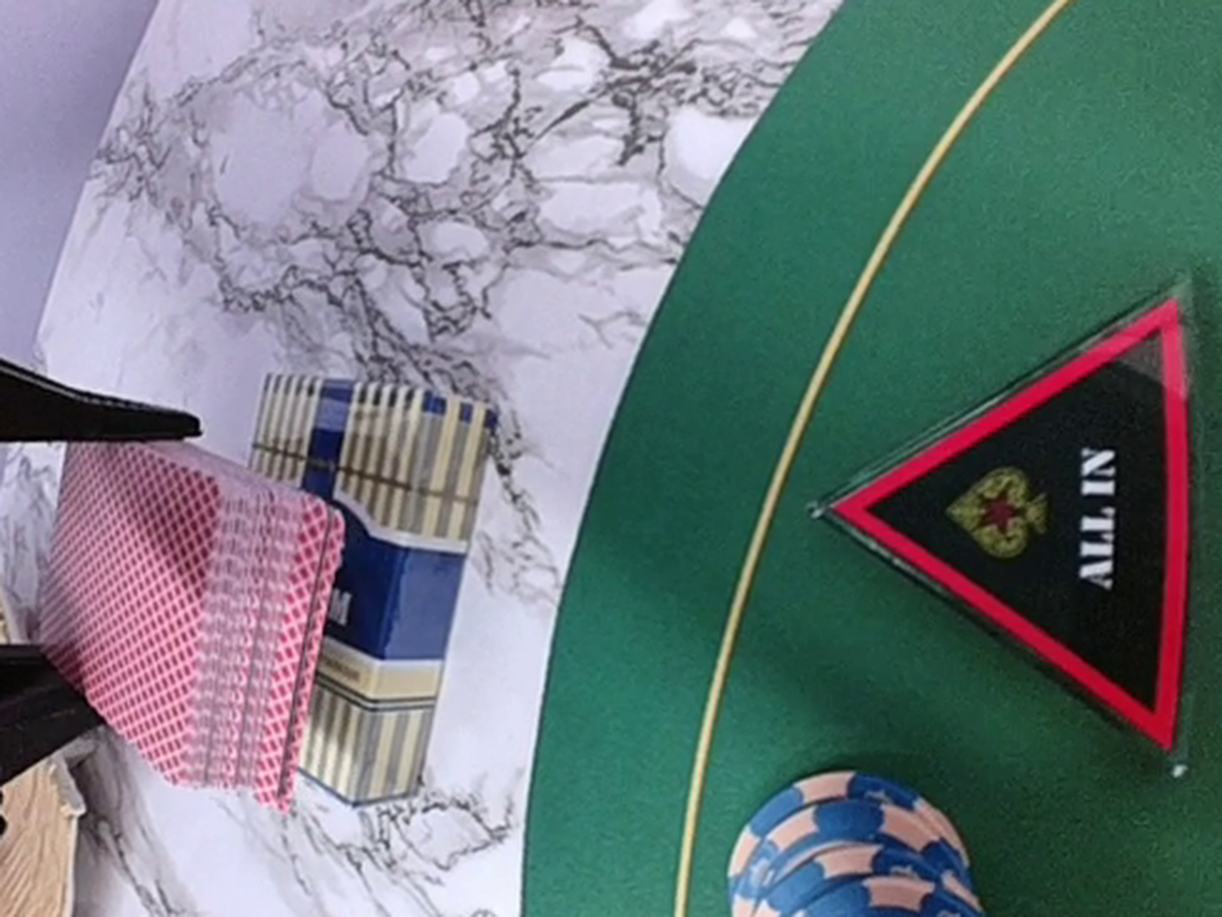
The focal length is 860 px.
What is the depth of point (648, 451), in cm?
15.7
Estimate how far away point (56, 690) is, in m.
0.188
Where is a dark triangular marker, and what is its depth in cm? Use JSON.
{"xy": [1040, 510], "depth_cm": 10.3}
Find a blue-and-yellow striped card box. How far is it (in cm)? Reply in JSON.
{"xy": [396, 453], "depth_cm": 17.5}
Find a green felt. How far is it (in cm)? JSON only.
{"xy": [1155, 143], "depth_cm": 9.8}
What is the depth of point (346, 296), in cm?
22.4
